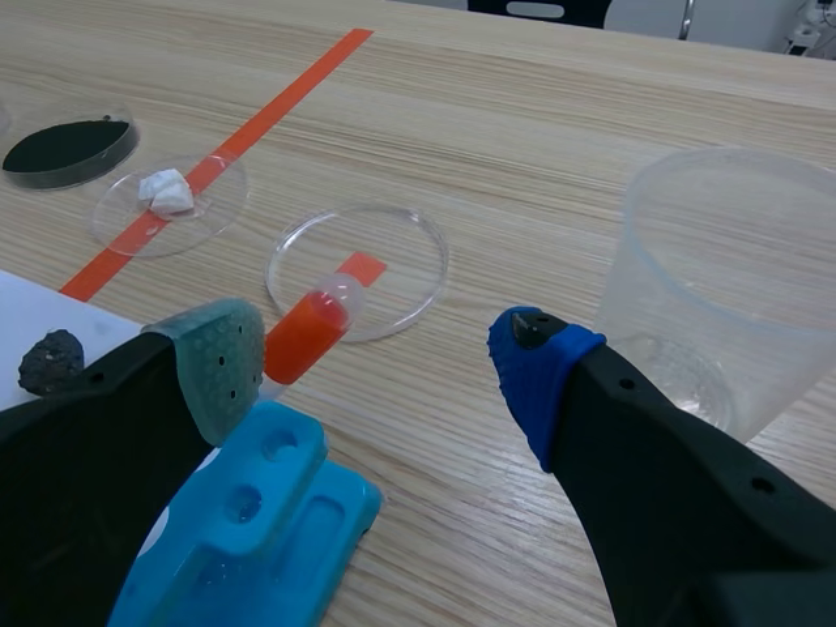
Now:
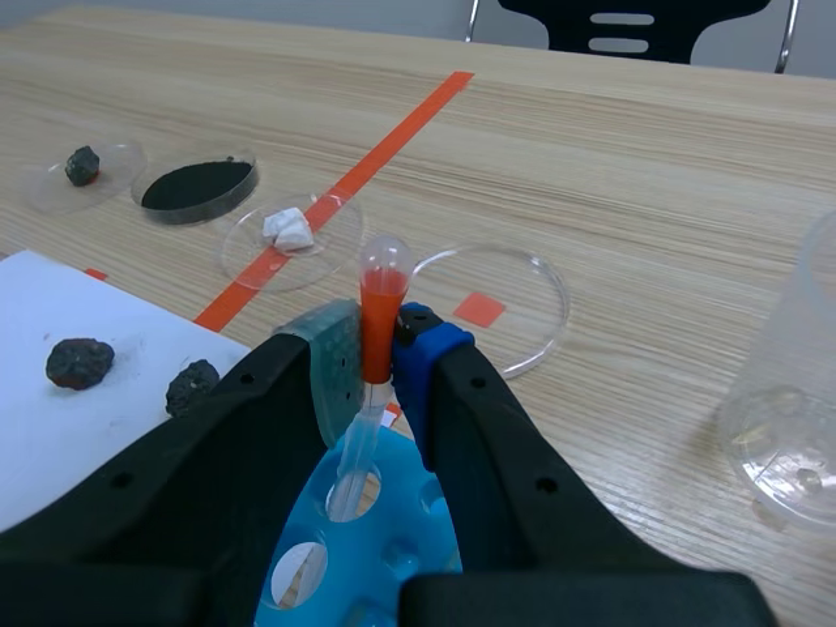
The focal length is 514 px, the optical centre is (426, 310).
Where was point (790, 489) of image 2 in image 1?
hidden
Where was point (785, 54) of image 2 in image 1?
[687, 22]
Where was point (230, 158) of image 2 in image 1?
[107, 117]
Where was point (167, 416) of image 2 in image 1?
[21, 391]
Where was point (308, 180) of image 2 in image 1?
[192, 141]
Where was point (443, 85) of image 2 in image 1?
[340, 42]
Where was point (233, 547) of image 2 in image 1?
on the gripper
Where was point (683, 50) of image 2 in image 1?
[597, 16]
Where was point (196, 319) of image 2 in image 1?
[62, 289]
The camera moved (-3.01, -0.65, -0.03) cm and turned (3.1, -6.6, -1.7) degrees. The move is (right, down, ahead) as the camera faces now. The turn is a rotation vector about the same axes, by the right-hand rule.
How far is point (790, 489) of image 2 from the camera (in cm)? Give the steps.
In image 1: hidden, so can't triangulate
Depth: about 18.1 cm
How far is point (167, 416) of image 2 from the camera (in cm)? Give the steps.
In image 1: (21, 391)
Lens distortion: small
Without the rotation = (21, 391) rotated by (-3.1, 6.6, 1.7) degrees = (104, 402)
Parallax in x = 104 - 167 = -63 px
Pixels from centre = 104 - 426 = -322 px
Depth = (focal length * move right - pixels from centre * move ahead) / parallax = (514 * (-3.01) - (-322) * (-0.03)) / (-63) = (-1547.14 - 9.66) / (-63) = -1556.8 / (-63) = 24.7 cm
